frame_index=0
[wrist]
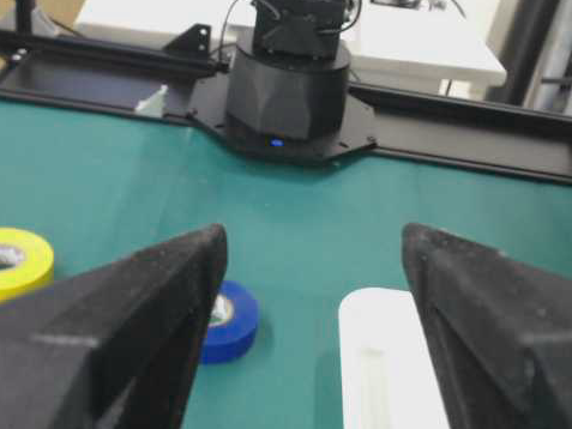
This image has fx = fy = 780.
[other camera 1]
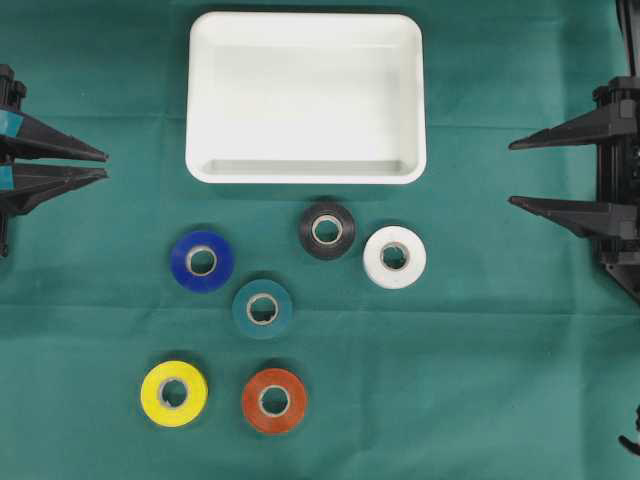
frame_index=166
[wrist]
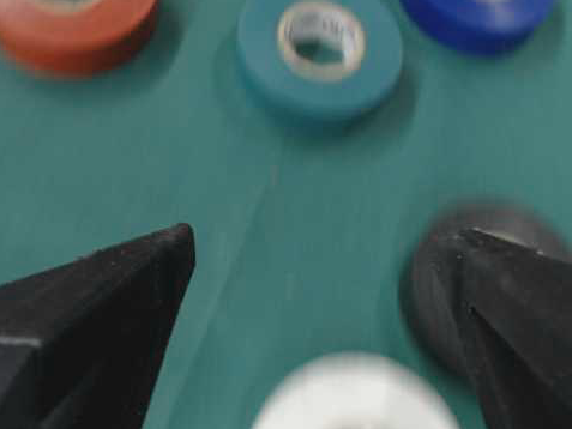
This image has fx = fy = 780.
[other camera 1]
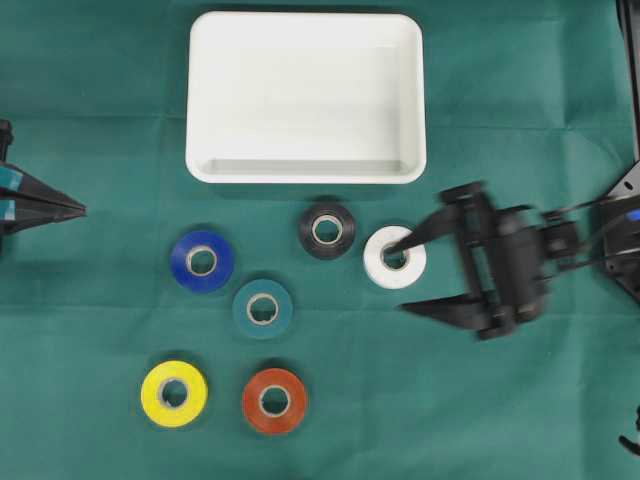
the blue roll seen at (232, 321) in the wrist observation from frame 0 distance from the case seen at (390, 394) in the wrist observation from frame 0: 12.0 centimeters
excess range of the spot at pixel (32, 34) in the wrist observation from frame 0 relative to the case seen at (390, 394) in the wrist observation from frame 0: 41.2 centimeters
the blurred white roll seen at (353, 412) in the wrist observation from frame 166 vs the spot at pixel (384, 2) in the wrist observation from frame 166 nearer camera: The blurred white roll seen at (353, 412) in the wrist observation from frame 166
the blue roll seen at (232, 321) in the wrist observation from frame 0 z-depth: 54.6 centimeters
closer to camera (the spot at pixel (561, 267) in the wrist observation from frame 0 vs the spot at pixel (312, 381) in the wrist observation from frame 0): The spot at pixel (312, 381) in the wrist observation from frame 0
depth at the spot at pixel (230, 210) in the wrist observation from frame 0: 70.3 centimeters
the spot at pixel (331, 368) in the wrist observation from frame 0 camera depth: 54.8 centimeters
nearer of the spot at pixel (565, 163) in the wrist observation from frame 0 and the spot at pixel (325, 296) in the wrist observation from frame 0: The spot at pixel (325, 296) in the wrist observation from frame 0
